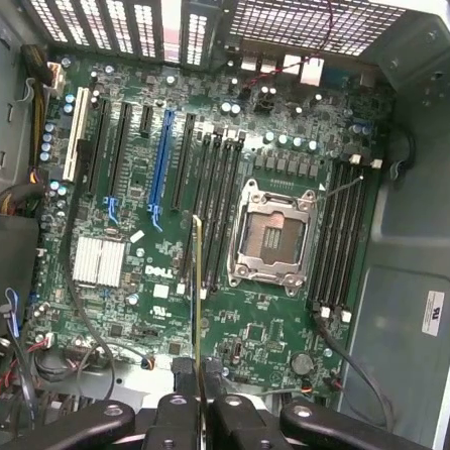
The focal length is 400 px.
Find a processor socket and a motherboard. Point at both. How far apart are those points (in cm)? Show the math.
Processor socket: at (271, 236), depth ≈ 38.2 cm
Motherboard: at (274, 156), depth ≈ 38.1 cm
Gap across the image ≈ 7.7 cm
Depth gap = 38.2 - 38.1 = 0.1 cm
Distance = sqrt(gap across the image^2 + depth gap^2) = sqrt(7.7^2 + 0.1^2) = 7.7 cm
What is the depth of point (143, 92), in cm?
38.0
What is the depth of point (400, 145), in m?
0.36
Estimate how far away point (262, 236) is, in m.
0.38
